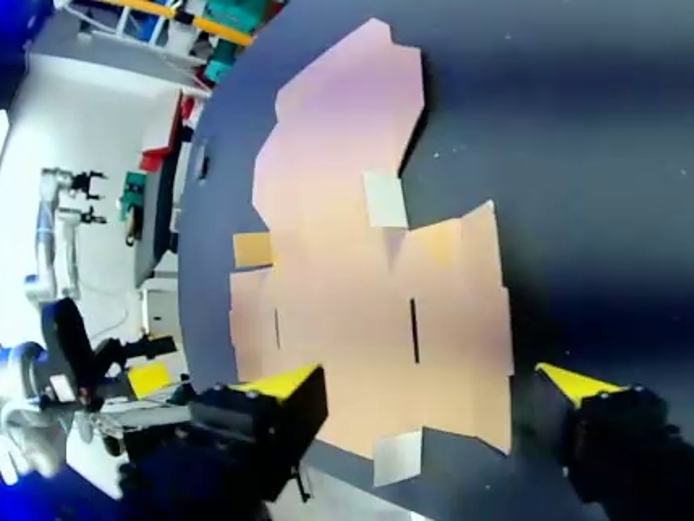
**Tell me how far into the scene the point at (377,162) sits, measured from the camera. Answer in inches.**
approximately 10.2 inches

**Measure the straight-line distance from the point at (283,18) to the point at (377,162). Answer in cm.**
approximately 42.5 centimeters

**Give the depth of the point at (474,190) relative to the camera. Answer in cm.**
approximately 19.6 centimeters

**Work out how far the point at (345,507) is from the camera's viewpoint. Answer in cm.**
approximately 150.6 centimeters

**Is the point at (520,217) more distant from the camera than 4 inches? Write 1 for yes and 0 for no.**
1

